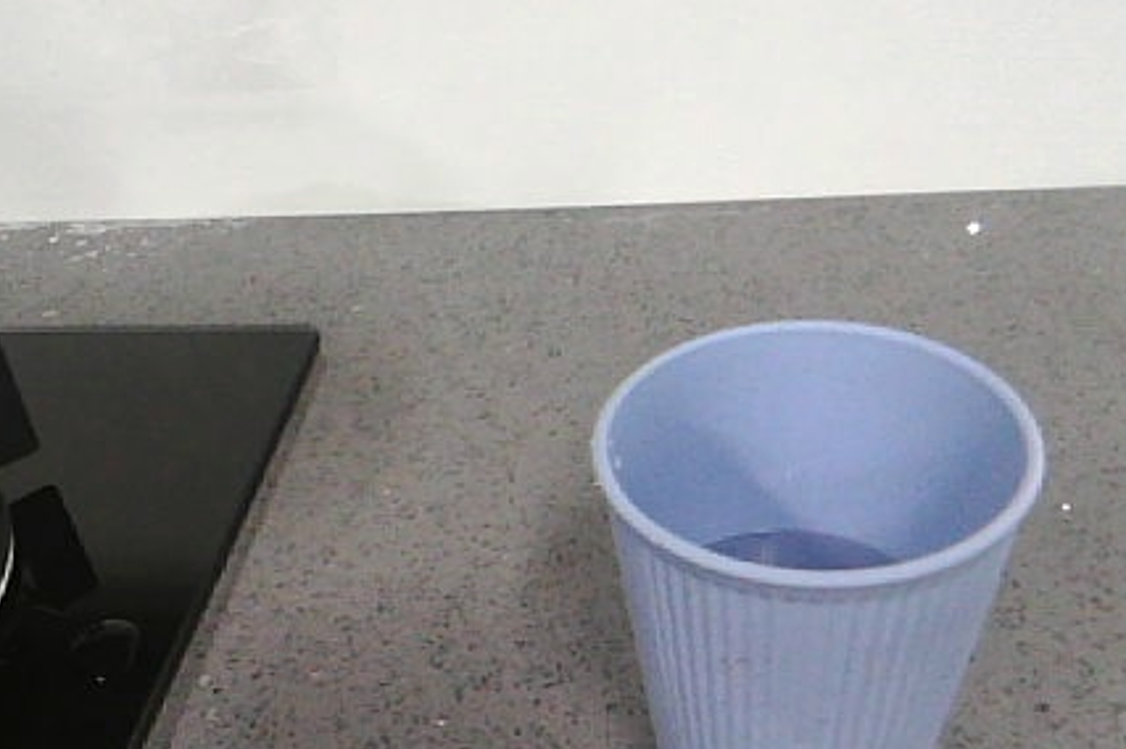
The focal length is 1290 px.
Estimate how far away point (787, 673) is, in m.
0.234
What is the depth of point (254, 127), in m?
0.551
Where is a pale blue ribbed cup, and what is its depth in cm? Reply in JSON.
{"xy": [855, 462], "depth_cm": 28.2}
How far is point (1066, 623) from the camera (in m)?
0.341
